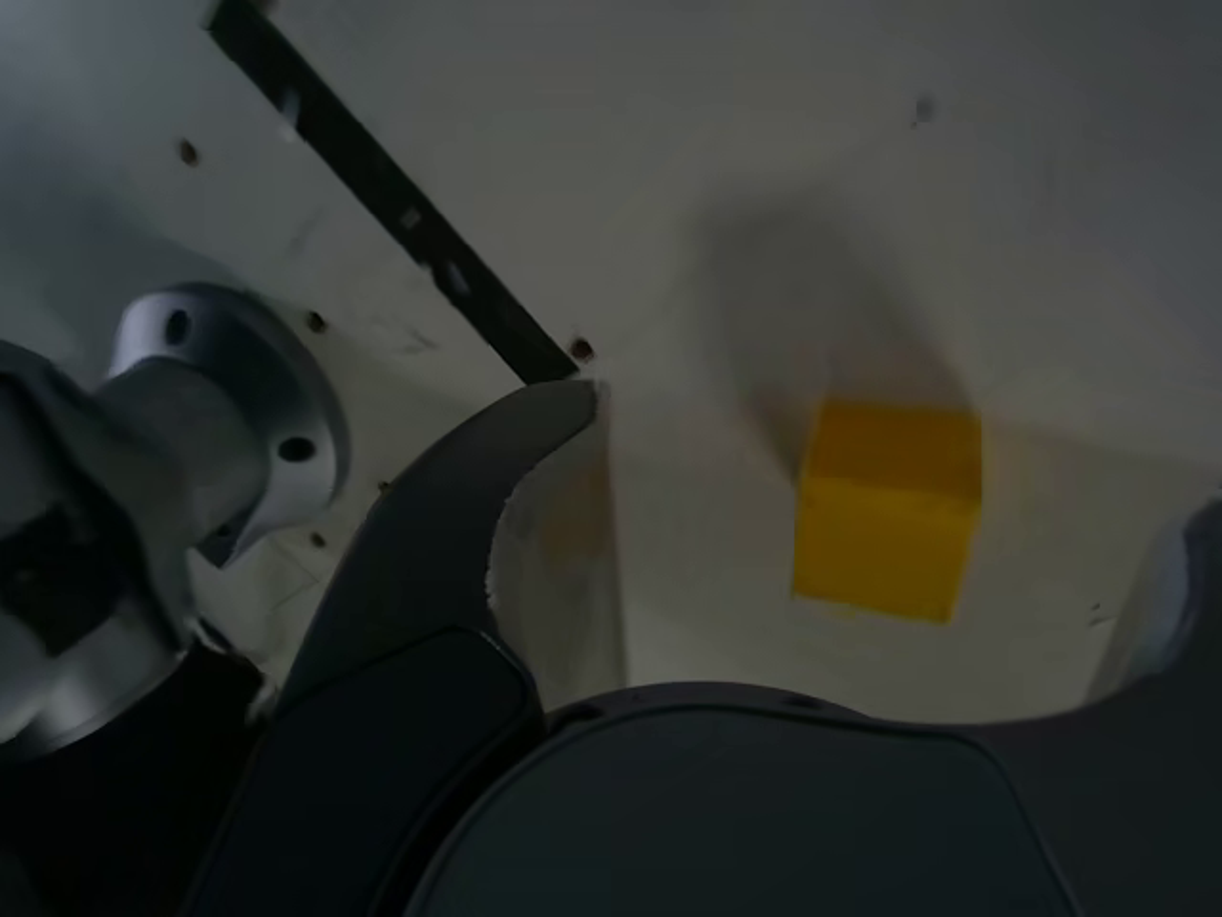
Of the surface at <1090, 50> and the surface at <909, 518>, the surface at <909, 518> is higher.
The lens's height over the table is 7.6 inches.
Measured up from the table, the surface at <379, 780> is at 6.6 inches.
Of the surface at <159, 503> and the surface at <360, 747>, the surface at <159, 503> is lower.
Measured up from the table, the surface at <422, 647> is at 6.0 inches.
